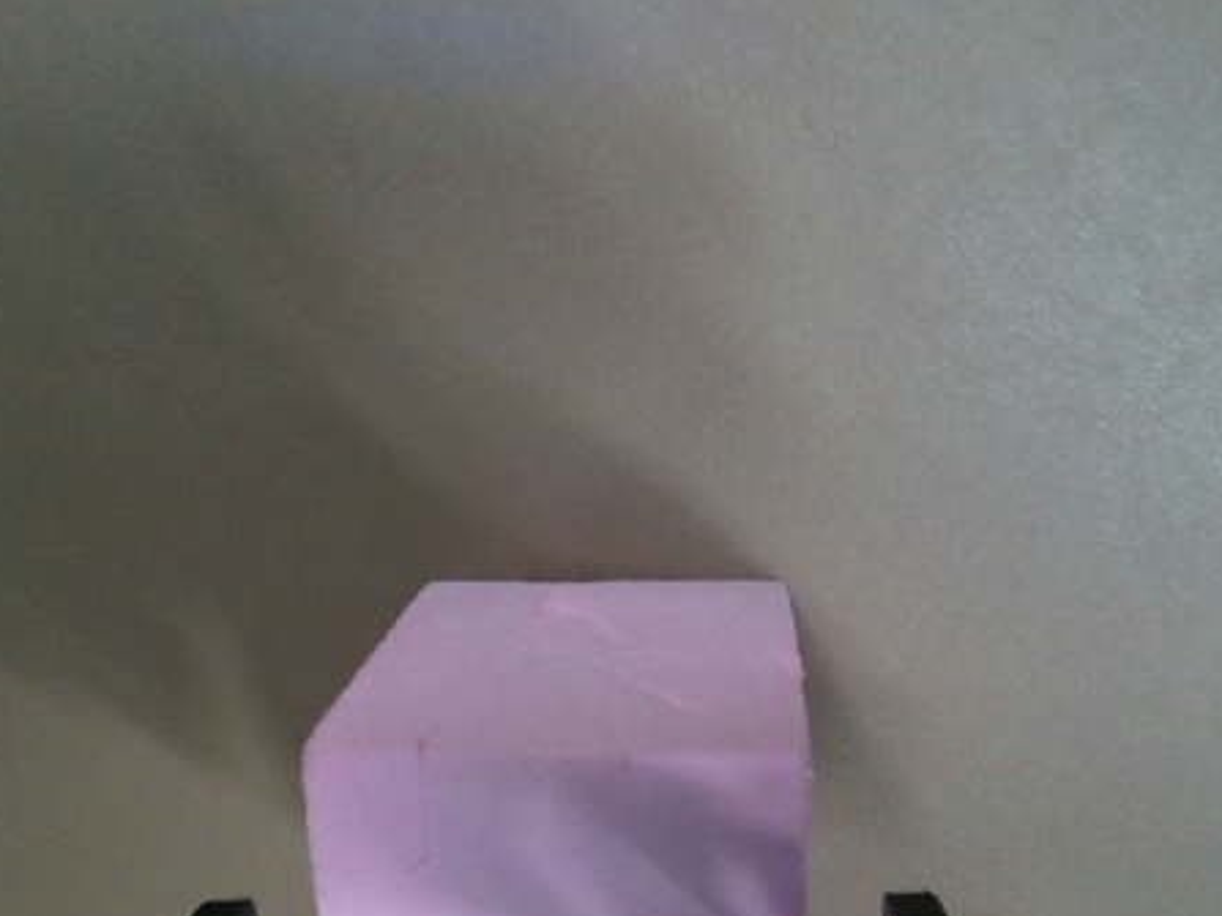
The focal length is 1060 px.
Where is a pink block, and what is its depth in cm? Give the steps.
Position in the image: (556, 780)
Edge pixels: (313, 858), (802, 858)
Span in the image = 802 - 313 = 489 px
Real span: about 5.9 cm
Depth = focal length * real span / span in the image = 1060 * 5.9 / 489 = 12.8 cm
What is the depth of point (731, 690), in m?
0.14
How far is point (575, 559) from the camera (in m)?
0.18
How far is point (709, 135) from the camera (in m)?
0.16
